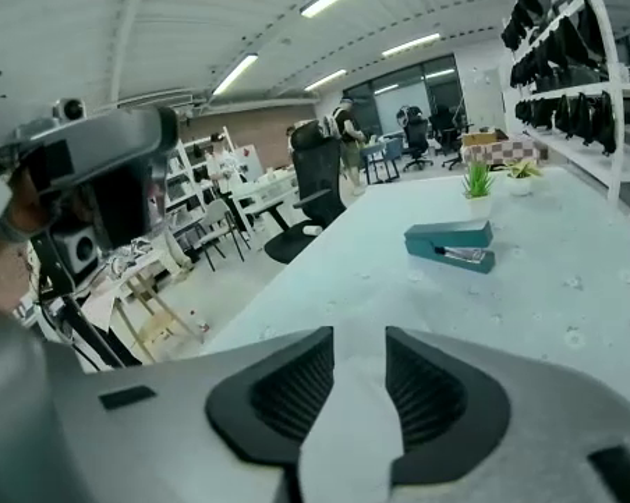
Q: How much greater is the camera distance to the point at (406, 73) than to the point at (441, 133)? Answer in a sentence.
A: The gap is 2.4 ft.
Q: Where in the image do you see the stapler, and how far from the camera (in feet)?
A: (452, 245), 0.8 ft
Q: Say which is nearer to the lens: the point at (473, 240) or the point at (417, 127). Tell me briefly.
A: Going with the point at (473, 240).
